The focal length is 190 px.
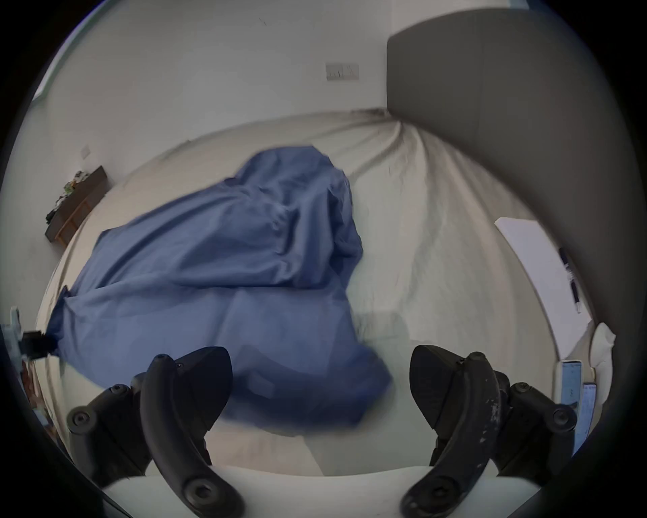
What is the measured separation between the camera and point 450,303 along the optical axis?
147 millimetres

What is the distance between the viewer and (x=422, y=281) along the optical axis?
164 mm

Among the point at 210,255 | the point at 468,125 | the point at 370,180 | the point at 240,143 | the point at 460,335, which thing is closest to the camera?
the point at 460,335

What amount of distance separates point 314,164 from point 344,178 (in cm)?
8.2

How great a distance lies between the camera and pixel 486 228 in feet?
0.67

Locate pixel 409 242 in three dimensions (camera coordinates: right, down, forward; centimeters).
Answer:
(9.4, -1.9, 19.8)

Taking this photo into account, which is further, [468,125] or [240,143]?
[240,143]

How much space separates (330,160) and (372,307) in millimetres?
320

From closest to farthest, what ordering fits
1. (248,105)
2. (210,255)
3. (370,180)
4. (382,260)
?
(382,260), (210,255), (370,180), (248,105)

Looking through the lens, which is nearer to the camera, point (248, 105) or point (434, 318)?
point (434, 318)

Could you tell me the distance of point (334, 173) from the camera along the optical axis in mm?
303

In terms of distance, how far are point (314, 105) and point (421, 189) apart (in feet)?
3.22

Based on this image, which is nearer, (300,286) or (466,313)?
(466,313)

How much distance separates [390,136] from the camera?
1.569 ft

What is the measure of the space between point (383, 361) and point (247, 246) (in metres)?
0.22

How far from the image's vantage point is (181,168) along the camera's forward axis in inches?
19.38

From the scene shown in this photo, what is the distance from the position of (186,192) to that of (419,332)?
48.8cm

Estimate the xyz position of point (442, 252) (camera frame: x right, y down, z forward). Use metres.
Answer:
(0.129, -0.008, 0.184)

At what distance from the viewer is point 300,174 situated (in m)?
0.33

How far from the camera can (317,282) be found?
19.4 centimetres

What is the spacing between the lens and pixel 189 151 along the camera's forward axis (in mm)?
663

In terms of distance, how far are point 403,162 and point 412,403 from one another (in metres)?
0.40

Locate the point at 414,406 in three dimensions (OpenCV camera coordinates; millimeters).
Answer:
(66, 107, 102)
